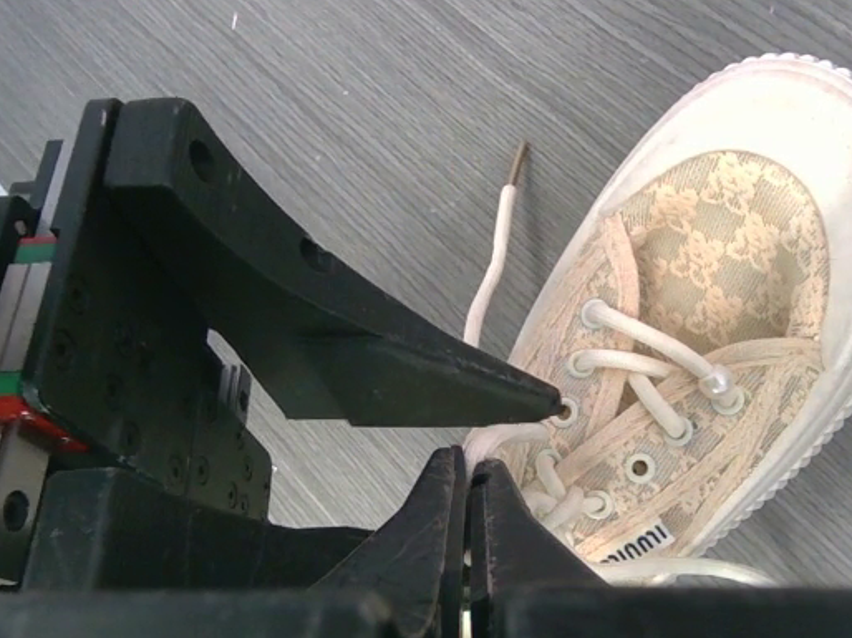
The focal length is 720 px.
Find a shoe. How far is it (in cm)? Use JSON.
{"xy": [711, 333], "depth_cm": 21.5}
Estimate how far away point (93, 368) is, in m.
0.115
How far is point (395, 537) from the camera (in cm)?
9.8
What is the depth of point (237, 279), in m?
0.139
